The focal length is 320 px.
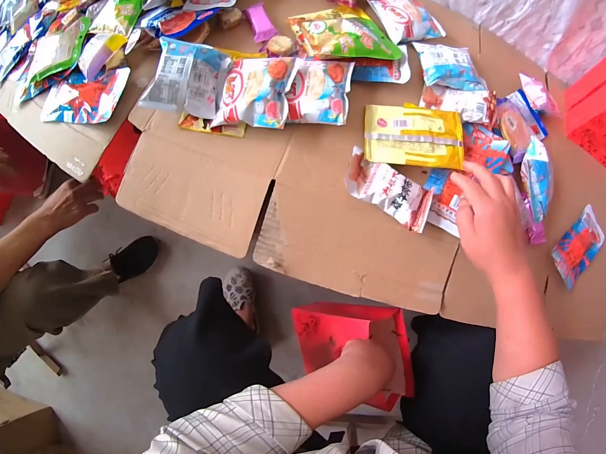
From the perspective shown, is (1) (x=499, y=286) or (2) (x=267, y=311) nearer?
(1) (x=499, y=286)

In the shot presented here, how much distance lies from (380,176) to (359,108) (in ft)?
0.406

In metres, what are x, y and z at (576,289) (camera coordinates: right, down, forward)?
(0.495, 0.142, 0.424)

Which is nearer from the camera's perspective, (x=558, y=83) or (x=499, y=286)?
(x=499, y=286)

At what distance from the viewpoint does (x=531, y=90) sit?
47.9 cm

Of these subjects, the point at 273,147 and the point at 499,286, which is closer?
the point at 499,286

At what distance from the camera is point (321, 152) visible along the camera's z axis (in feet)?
1.428

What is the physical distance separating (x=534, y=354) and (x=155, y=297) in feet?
2.970

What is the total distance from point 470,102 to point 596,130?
36.7 cm

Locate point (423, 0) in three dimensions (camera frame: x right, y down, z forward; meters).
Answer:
(0.250, -0.493, 0.529)

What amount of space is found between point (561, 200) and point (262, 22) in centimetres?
66.3

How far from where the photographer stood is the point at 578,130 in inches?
18.92

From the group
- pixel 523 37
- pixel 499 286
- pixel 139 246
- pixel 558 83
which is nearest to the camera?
pixel 499 286

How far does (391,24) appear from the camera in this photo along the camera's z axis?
474mm

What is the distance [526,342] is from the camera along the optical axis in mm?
295

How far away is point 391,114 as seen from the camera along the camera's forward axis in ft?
1.467

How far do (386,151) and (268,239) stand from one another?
0.206 m

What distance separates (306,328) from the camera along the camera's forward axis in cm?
65.3

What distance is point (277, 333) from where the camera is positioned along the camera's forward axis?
87.2 cm

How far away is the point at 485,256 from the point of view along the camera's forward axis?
1.067 feet

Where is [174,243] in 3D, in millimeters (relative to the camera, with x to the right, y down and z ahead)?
(-378, 56, 883)

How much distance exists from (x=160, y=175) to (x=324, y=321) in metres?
0.381

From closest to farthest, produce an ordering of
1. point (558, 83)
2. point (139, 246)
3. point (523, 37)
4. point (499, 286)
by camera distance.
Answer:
point (499, 286) → point (523, 37) → point (558, 83) → point (139, 246)
